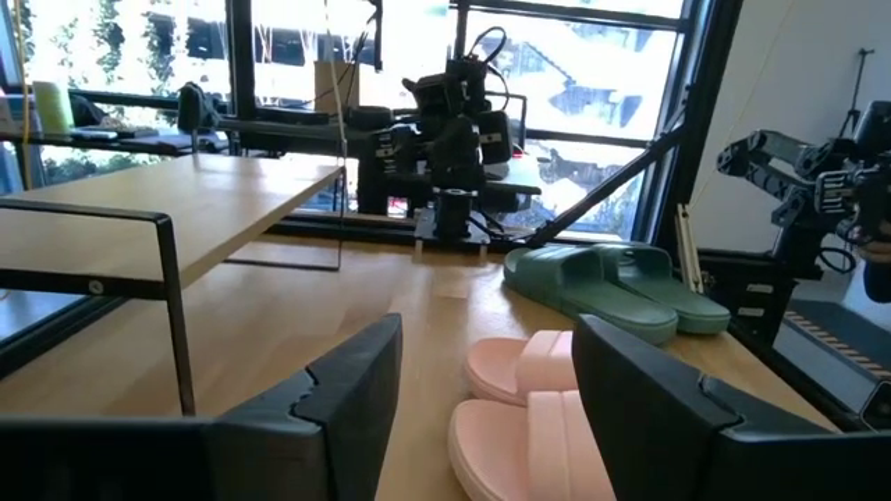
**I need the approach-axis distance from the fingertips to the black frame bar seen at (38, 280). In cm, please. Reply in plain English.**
The gripper's remaining advance to be level with the black frame bar seen at (38, 280) is 10.4 centimetres.

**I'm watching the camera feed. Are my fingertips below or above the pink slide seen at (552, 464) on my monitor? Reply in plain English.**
The fingertips appear above the pink slide seen at (552, 464) in the photo.

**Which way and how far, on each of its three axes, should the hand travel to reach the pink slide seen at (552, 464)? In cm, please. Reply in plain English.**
I can touch the pink slide seen at (552, 464) with my fingertips by moving 5.1 centimetres to the right, 15.6 centimetres down and 11.6 centimetres forward.

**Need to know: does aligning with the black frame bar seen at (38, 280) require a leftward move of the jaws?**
Yes.

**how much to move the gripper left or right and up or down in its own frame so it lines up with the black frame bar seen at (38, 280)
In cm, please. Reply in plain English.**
The in-plane displacement from the gripper axis to the black frame bar seen at (38, 280) amounts to 21.2 centimetres to the left and 3.1 centimetres down.

